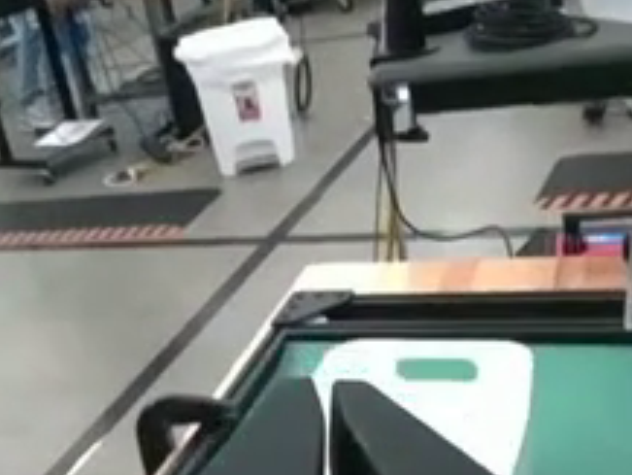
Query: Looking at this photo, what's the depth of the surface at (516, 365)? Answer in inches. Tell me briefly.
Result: Estimated at 24.5 inches.
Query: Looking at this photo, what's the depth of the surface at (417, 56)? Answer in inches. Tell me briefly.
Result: Estimated at 46.6 inches.
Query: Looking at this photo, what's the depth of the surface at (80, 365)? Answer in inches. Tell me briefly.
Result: Estimated at 110.5 inches.
